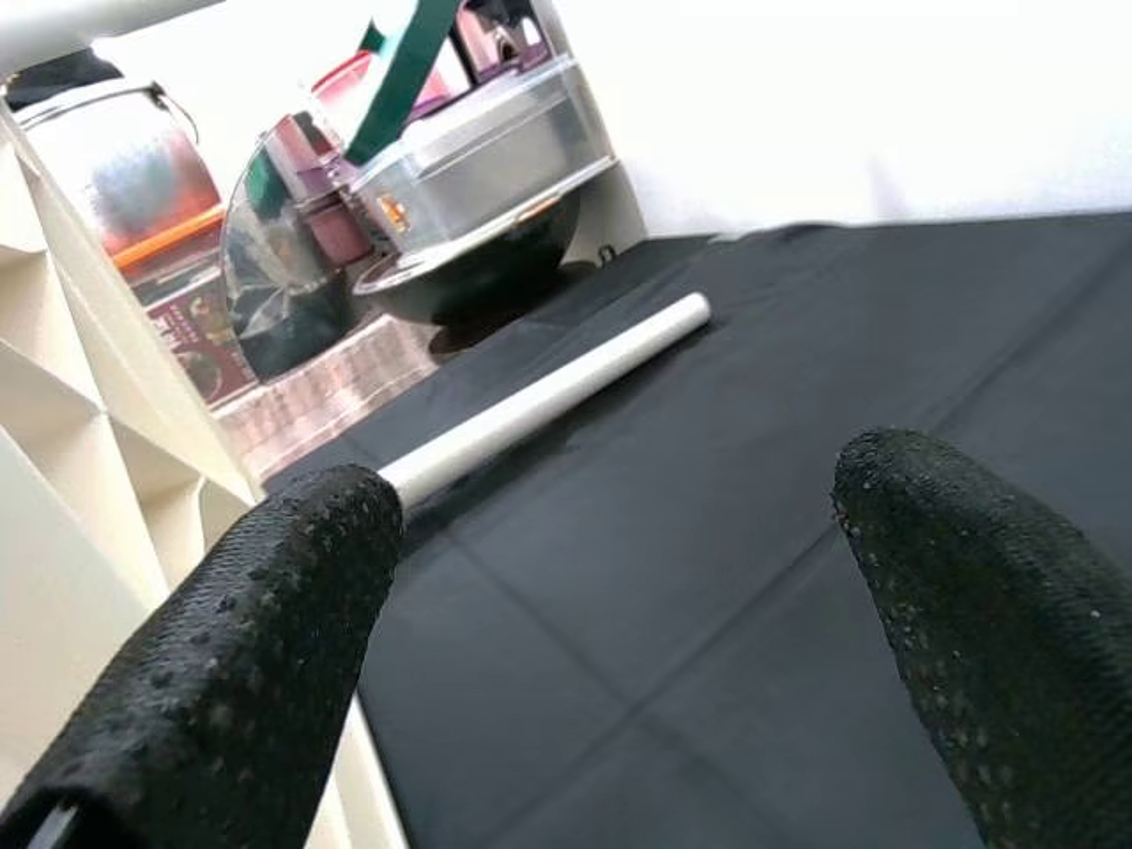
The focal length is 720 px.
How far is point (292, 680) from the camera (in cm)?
6.7
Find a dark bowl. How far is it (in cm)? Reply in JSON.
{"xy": [504, 273], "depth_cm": 98.8}
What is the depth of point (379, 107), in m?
0.883
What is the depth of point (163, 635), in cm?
6.1
